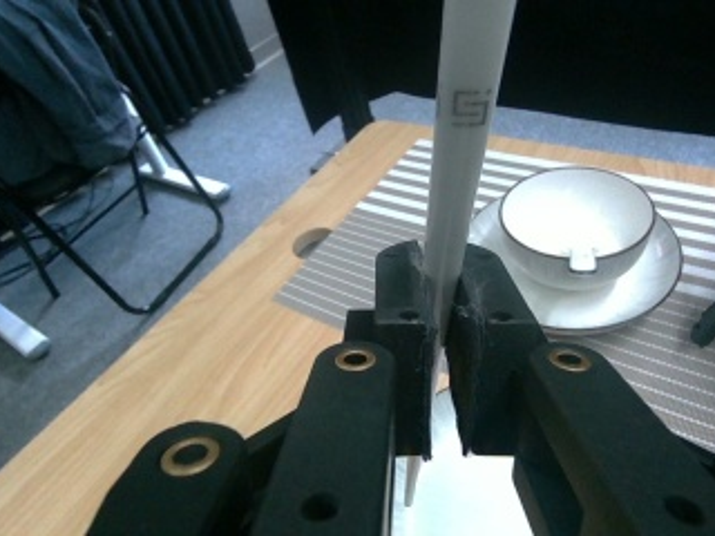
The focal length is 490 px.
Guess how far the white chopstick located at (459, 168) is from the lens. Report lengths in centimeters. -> Around 7.2 centimeters.
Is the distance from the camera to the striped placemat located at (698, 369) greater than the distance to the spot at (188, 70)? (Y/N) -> N.
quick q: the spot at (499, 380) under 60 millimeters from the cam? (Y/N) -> N.
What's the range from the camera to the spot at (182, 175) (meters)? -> Around 1.897 meters.
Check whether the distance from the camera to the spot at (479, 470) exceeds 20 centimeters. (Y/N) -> Y.
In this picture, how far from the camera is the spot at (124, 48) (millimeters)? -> Around 1985 millimeters.
